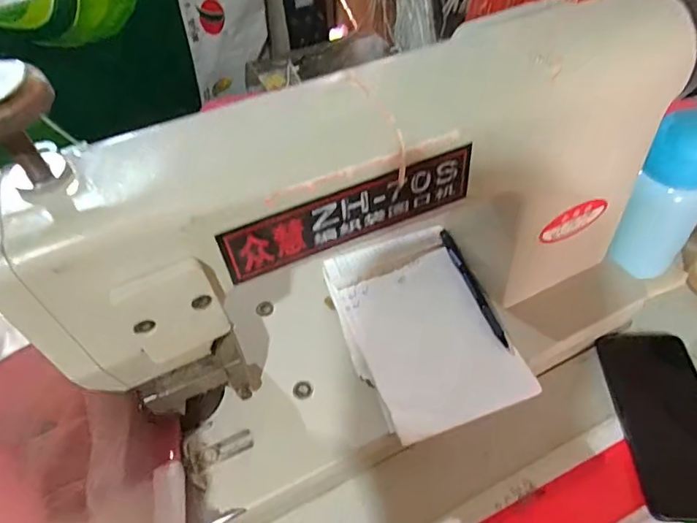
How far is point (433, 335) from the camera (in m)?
0.455
